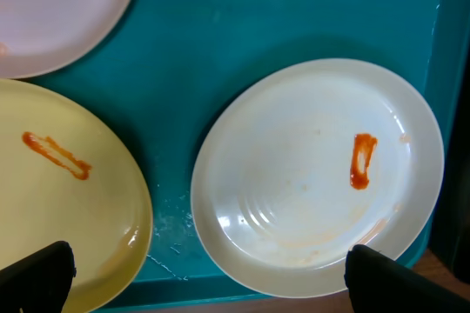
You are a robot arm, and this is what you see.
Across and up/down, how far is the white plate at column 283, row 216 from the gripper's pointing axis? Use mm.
59 mm right, 70 mm down.
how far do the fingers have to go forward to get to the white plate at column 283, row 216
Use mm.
About 113 mm.
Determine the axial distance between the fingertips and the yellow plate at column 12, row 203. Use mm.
About 101 mm.
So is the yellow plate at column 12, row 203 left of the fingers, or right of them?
Left.
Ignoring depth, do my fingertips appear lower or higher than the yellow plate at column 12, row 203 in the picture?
Lower.
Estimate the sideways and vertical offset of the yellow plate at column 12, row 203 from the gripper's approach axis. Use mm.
146 mm left, 50 mm down.
